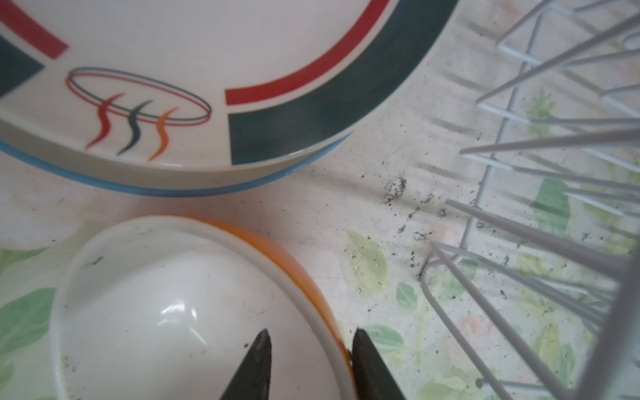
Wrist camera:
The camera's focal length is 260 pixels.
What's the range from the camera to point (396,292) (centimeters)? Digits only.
16.9
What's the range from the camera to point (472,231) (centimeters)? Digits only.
17.4
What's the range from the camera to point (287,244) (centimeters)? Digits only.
14.7
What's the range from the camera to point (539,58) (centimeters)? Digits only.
16.1
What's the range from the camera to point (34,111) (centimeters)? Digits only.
6.9
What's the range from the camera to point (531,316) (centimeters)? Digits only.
20.1
